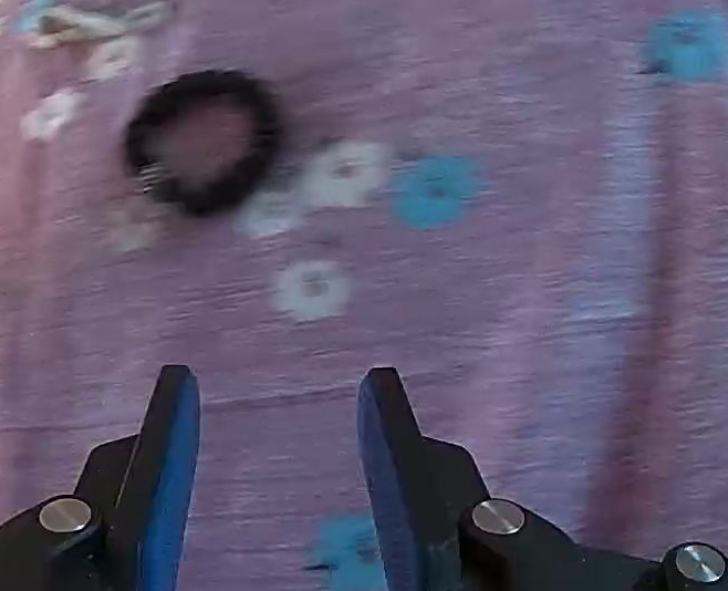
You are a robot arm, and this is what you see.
From where the picture was taken, the spot at (635, 277) is about sixteen centimetres away.
Between the spot at (711, 420) and the spot at (18, 573), the one lying at greater depth is the spot at (711, 420).
The Euclidean distance from the spot at (13, 213) to the spot at (18, 573) measures twenty centimetres.
Seen from the camera, of the spot at (13, 213) and the spot at (437, 258) the further one is the spot at (13, 213).
Measured from the camera, the spot at (344, 484) is seventeen centimetres away.
